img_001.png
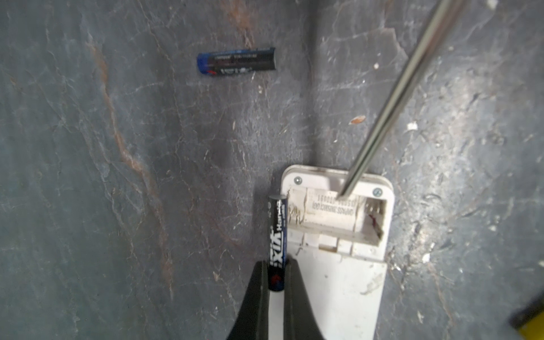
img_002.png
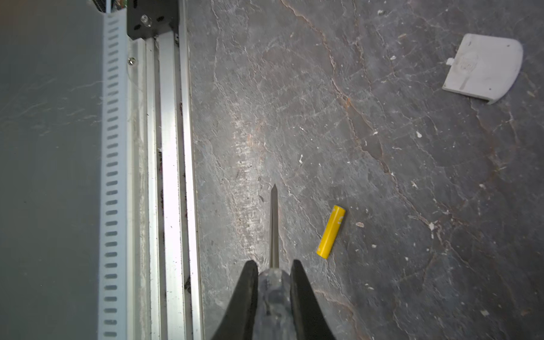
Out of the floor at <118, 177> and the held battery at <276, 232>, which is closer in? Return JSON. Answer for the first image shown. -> {"estimate": "held battery"}
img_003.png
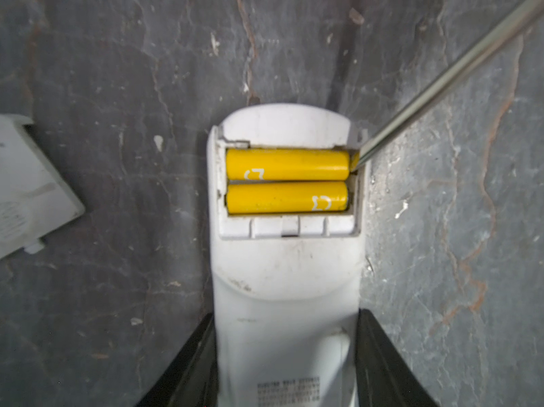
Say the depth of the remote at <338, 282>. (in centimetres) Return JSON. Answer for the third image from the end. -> {"estimate_cm": 9.6}
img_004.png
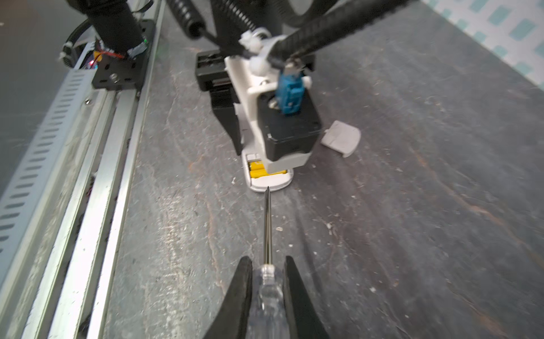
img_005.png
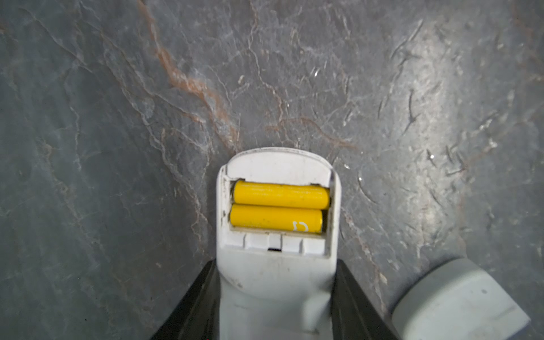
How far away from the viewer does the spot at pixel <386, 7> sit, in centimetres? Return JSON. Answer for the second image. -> {"estimate_cm": 18.8}
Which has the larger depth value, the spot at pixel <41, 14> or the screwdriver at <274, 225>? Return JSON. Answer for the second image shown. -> {"estimate": "spot at pixel <41, 14>"}
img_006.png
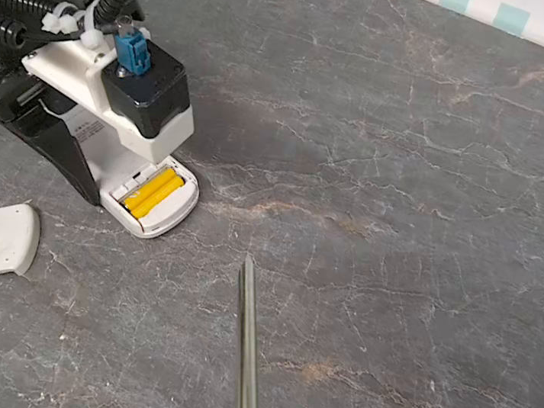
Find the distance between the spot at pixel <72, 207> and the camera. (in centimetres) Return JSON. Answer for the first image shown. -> {"estimate_cm": 15.3}
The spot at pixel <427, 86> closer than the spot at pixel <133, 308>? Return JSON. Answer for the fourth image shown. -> {"estimate": false}
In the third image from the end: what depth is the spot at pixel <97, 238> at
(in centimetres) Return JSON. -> {"estimate_cm": 19.2}
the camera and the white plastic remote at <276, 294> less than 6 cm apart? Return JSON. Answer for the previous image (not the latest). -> {"estimate": false}
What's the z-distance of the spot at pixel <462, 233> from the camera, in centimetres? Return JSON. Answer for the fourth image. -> {"estimate_cm": 21.2}
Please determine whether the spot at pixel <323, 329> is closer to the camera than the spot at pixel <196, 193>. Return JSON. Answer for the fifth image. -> {"estimate": true}
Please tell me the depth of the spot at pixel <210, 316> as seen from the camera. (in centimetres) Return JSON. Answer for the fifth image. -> {"estimate_cm": 7.9}
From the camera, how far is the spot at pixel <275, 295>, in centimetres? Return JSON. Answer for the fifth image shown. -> {"estimate_cm": 8.4}
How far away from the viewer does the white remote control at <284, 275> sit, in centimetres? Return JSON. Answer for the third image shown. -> {"estimate_cm": 7.9}
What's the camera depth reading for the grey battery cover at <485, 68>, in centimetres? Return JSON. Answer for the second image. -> {"estimate_cm": 15.9}
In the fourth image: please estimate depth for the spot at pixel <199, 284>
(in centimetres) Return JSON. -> {"estimate_cm": 17.6}
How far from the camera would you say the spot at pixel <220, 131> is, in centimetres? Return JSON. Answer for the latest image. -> {"estimate_cm": 40.4}
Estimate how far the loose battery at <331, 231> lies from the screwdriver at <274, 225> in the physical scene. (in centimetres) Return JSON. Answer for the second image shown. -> {"estimate_cm": 5.2}
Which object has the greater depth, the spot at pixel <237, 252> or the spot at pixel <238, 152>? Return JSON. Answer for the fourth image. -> {"estimate": "spot at pixel <238, 152>"}
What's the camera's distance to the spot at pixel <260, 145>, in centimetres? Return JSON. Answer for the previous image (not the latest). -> {"estimate_cm": 9.9}
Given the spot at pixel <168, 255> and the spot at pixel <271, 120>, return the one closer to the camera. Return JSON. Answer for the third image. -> {"estimate": "spot at pixel <271, 120>"}
